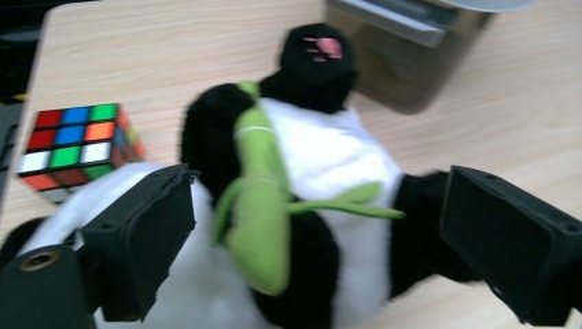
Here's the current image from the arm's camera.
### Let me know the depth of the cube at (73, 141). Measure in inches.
8 in.

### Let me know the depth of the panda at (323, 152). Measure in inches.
6 in.

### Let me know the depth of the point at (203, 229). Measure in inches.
5 in.

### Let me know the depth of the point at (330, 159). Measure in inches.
6 in.

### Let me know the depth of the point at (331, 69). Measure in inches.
6 in.

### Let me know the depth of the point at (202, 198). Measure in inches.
6 in.

